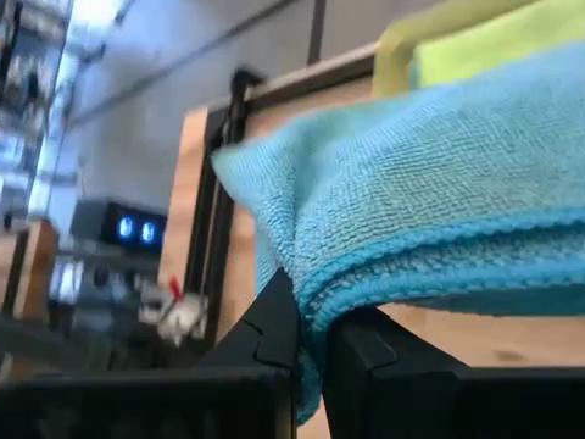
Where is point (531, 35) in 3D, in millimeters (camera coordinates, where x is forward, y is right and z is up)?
(294, 175, 134)

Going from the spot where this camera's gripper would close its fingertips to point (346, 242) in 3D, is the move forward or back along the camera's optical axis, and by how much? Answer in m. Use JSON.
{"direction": "back", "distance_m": 0.024}

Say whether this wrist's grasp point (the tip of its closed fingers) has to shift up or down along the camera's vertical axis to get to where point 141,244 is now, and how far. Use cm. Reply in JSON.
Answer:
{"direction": "down", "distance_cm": 10.5}

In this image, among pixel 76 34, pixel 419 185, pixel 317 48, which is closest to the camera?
pixel 419 185

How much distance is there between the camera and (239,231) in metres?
0.57

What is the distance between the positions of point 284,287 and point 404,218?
1.21 inches

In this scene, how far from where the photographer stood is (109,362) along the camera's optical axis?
45.1 cm

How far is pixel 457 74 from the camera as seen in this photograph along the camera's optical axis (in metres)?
0.33

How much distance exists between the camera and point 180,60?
2796 millimetres

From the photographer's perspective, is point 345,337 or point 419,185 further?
point 419,185

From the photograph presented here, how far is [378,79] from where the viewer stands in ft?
1.23

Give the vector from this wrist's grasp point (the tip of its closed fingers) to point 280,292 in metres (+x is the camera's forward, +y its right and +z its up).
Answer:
(-0.021, -0.009, 0.002)

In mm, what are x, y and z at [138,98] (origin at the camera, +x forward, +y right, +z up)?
(3191, -1266, 995)

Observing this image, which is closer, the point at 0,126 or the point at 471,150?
the point at 471,150

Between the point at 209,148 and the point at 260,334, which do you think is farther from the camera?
the point at 209,148

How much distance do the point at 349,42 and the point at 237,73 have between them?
47.90 inches

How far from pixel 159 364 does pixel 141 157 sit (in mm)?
2650

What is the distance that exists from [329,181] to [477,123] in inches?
1.59

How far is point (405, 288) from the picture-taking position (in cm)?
7.8

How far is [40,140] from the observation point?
12.736 feet

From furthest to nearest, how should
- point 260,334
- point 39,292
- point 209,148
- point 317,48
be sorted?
point 317,48
point 39,292
point 209,148
point 260,334

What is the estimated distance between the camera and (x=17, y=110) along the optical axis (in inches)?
147.68

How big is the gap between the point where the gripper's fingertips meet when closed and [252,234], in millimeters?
442

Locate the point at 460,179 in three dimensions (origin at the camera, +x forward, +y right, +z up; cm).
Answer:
(9.2, 3.8, 0.9)

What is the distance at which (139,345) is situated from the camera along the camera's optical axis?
474 mm

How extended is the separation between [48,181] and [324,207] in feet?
15.07

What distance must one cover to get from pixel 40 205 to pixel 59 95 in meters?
1.16
